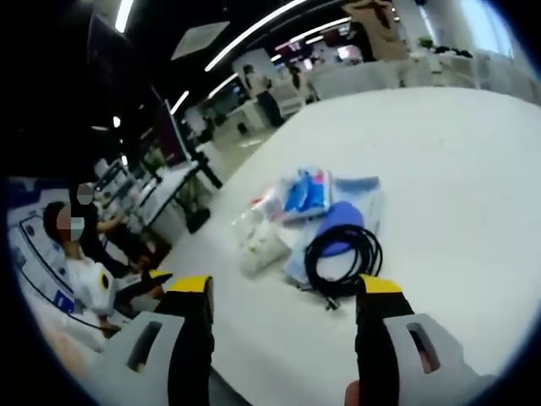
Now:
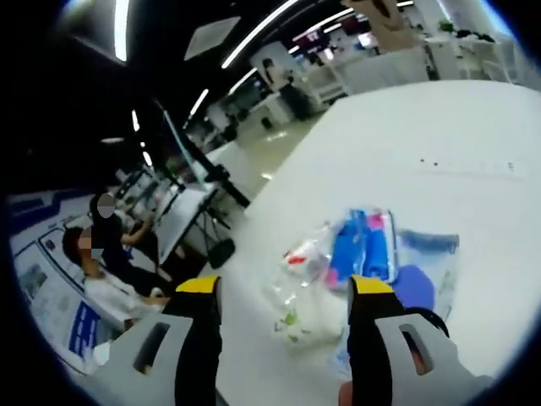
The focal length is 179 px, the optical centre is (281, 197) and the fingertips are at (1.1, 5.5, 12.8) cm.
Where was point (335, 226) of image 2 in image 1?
[288, 181]
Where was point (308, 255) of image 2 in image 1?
[266, 197]
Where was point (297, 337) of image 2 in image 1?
[256, 248]
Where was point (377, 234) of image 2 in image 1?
[317, 184]
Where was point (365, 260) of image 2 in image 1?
[306, 197]
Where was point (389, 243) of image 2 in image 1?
[325, 188]
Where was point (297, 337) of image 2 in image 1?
[255, 248]
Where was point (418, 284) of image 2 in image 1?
[348, 213]
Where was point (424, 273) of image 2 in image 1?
[354, 205]
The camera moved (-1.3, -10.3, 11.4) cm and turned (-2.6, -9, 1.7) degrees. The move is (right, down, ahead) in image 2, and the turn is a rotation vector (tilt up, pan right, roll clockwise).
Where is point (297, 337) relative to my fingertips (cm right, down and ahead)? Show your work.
In image 1: (256, 248)
Lens distortion: too large to triangulate
Depth ~ 16.4 cm
Right of the camera ~ 2.0 cm
Down from the camera ~ 16.7 cm
From the fingertips = (right, down, depth) - fingertips = (2.0, 16.7, 16.4) - (1.1, 5.5, 12.8) = (0.9, 11.2, 3.6) cm
Between the fingers? no
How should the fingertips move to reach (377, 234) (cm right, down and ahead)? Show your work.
In image 1: (317, 184)
Lens distortion: too large to triangulate
Depth ~ 24.1 cm
Right of the camera ~ 14.7 cm
Down from the camera ~ 5.6 cm
From the fingertips = (right, down, depth) - fingertips = (14.7, 5.6, 24.1) - (1.1, 5.5, 12.8) = (13.6, 0.1, 11.3) cm
Between the fingers? no
